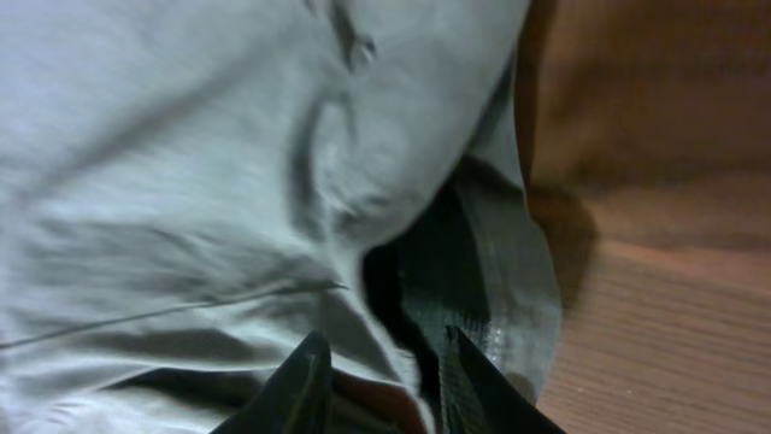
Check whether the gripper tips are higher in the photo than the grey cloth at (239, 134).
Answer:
No.
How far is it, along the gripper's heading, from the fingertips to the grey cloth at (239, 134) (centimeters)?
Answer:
Around 8 cm.
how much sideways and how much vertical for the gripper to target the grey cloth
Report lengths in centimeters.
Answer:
Left 6 cm and up 4 cm.
